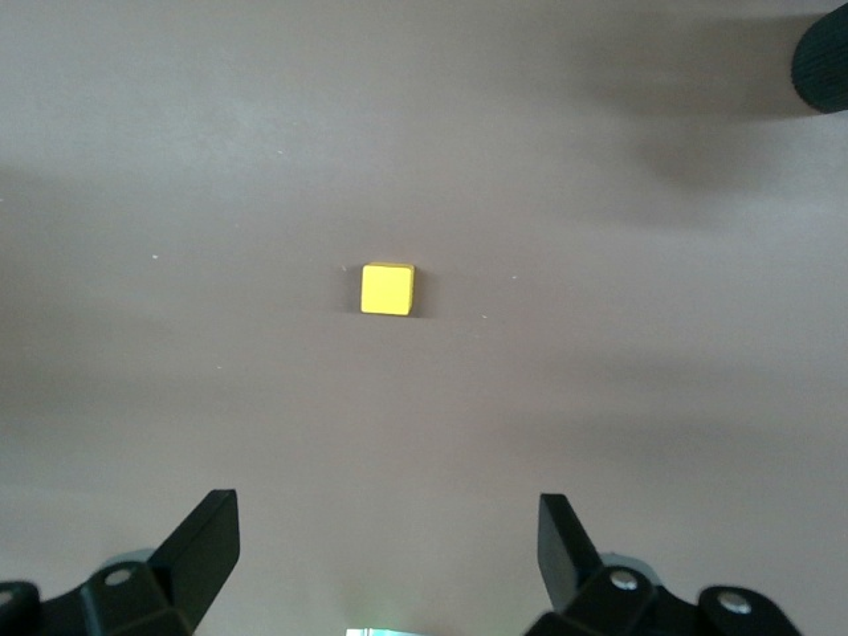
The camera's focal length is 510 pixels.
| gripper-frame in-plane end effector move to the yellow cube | left 27 mm; up 56 mm |
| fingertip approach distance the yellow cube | 378 mm |
